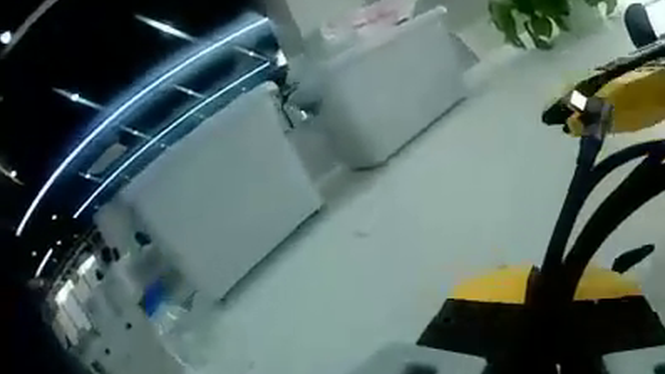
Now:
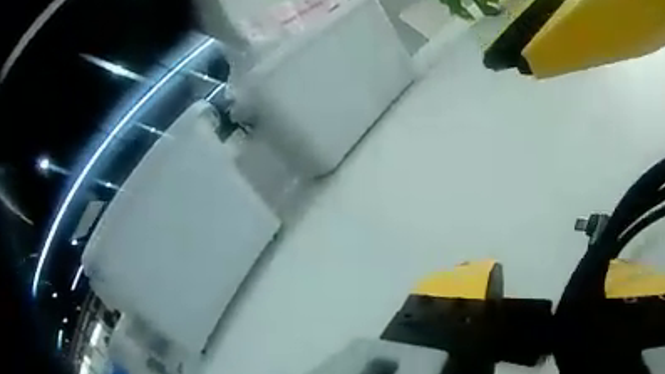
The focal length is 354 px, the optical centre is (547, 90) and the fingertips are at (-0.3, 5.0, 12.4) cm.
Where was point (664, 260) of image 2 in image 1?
[640, 271]
